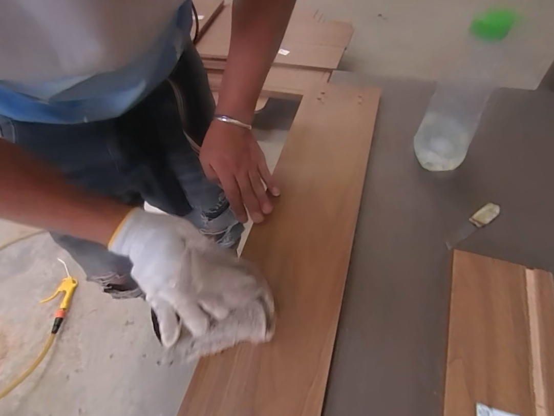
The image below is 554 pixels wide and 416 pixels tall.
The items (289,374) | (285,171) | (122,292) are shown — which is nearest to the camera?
(289,374)

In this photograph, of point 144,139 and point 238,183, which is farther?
point 144,139

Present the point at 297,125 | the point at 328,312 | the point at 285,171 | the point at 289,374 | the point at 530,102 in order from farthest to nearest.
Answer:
the point at 530,102 → the point at 297,125 → the point at 285,171 → the point at 328,312 → the point at 289,374

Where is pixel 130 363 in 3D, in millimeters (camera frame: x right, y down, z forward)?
(-461, 490, 1009)

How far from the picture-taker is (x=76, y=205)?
1.253 feet

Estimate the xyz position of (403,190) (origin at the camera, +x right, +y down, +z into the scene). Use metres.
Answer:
(0.202, -0.027, 0.510)

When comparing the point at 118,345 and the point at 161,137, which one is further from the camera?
the point at 118,345

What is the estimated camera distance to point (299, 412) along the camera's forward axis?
0.33 m

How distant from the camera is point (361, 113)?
58.3cm

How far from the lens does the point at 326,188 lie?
0.50m

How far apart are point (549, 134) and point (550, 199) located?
0.16 m

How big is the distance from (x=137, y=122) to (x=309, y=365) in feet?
1.45

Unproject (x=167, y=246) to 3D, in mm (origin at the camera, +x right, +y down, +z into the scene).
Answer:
(-134, 47, 392)

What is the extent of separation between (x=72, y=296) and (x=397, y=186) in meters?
1.17

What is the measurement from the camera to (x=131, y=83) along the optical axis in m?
0.42

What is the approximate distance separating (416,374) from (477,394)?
58mm

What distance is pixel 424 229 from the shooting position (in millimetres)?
461

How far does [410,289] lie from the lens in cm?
40.8

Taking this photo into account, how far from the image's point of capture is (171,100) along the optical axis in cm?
52.4

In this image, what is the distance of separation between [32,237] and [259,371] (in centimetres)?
137.6

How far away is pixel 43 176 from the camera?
14.33 inches

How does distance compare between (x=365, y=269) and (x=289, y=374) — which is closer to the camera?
(x=289, y=374)

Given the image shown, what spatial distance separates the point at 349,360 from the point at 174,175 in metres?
0.44
